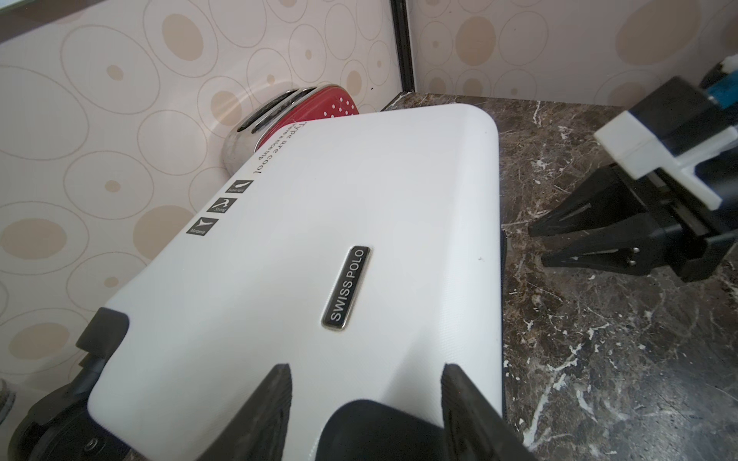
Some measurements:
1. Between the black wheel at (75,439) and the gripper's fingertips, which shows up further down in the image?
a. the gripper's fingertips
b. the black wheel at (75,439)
b
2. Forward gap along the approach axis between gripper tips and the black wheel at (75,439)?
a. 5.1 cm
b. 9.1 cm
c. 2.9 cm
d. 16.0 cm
c
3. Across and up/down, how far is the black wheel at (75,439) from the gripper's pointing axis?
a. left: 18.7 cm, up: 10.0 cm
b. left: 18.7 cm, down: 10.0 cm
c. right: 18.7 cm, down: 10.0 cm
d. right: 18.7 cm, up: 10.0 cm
b
